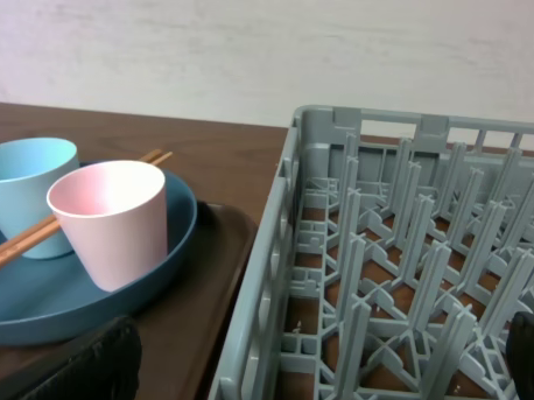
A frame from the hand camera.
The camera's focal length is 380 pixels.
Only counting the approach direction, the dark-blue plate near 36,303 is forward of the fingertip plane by 15.3 cm.
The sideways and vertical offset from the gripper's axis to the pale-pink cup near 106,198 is 16.6 cm to the left and 4.6 cm down.
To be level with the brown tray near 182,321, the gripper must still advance 14.8 cm.
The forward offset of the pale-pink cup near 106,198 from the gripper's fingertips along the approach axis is 20.2 cm.
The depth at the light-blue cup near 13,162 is 31.4 cm.
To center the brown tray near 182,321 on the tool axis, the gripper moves 9.9 cm to the left and 12.2 cm down.
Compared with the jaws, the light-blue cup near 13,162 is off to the left.
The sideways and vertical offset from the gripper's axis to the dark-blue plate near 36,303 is 21.0 cm to the left and 11.1 cm down.
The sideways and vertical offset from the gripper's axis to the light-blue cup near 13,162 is 25.4 cm to the left and 2.4 cm down.
